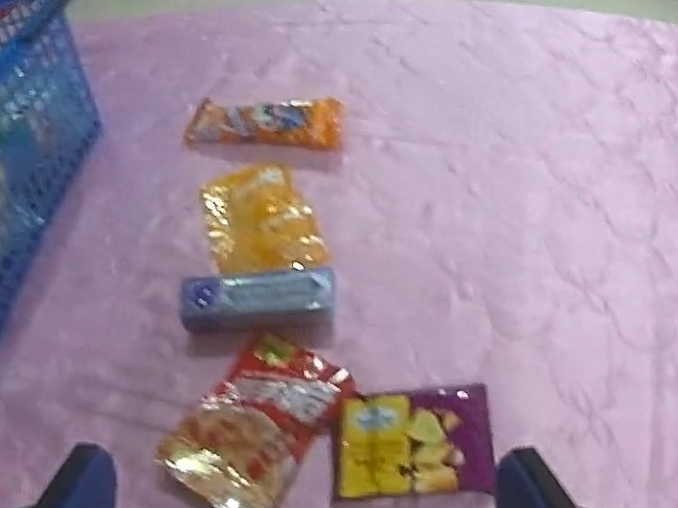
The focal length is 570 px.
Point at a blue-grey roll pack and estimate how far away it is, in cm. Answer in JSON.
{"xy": [256, 301], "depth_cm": 28.4}
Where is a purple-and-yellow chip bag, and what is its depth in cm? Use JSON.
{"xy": [411, 445], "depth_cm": 24.2}
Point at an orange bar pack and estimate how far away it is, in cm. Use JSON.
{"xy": [265, 122], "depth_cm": 35.3}
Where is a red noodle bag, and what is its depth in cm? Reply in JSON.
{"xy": [251, 440], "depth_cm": 25.9}
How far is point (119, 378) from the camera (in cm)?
29.5
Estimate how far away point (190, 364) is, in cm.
29.3
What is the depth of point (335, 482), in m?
0.247
